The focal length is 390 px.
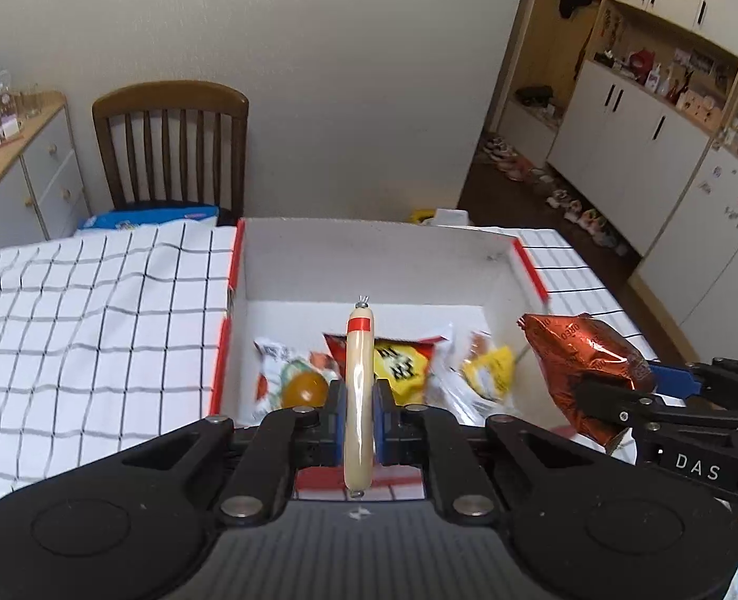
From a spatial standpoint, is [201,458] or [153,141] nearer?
[201,458]

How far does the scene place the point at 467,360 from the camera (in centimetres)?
38.4

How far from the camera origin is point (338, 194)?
126.7 centimetres

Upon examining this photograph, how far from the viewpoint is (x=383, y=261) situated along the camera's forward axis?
1.293 feet

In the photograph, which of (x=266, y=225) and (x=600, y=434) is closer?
(x=600, y=434)

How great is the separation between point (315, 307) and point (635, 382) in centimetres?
31.8

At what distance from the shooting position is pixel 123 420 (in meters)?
0.289

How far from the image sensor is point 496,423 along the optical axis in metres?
0.092

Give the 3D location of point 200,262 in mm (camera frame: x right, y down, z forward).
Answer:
(-199, -45, 435)

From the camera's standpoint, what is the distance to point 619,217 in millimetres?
1916

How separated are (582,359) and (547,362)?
0.071 ft

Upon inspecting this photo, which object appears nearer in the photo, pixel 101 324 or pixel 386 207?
pixel 101 324

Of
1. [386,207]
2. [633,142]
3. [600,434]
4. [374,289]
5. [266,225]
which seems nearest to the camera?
[600,434]

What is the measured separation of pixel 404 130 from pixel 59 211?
1.023 metres

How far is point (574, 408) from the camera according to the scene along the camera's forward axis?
19.5cm

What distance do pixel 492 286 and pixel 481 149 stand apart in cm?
256.0

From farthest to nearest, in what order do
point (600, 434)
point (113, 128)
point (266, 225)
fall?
point (113, 128) → point (266, 225) → point (600, 434)

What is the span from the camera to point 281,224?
0.345 meters

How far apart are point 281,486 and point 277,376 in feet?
0.836

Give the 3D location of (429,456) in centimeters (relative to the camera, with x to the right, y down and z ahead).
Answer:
(1.3, 3.3, 7.9)

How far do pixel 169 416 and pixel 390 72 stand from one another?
3.448 ft

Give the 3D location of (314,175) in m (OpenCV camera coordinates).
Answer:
(-0.168, -0.389, 1.185)

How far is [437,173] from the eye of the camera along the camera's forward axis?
1.313 metres
